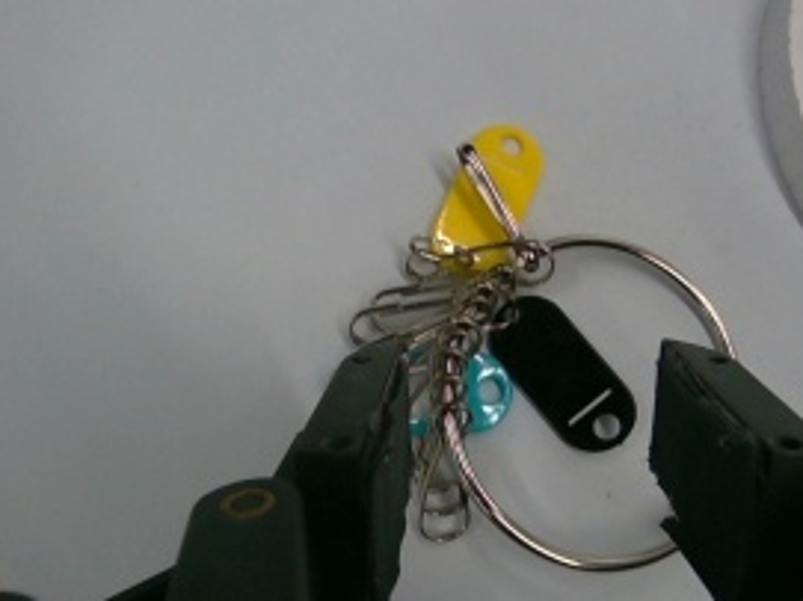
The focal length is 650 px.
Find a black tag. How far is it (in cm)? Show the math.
Position in the image: (579, 392)
Opposite edges: (517, 322), (620, 443)
Size in the image = sqrt((620 - 517)^2 + (443 - 322)^2) = 159 px
Real size ≈ 4.2 cm
Distance = focal length * real size / size in the image = 650 * 4.2 / 159 = 17.2 cm
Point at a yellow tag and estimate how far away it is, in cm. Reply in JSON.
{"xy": [463, 229], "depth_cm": 17.5}
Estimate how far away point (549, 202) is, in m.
0.18
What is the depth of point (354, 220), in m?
0.18
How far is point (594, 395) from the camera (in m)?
0.17
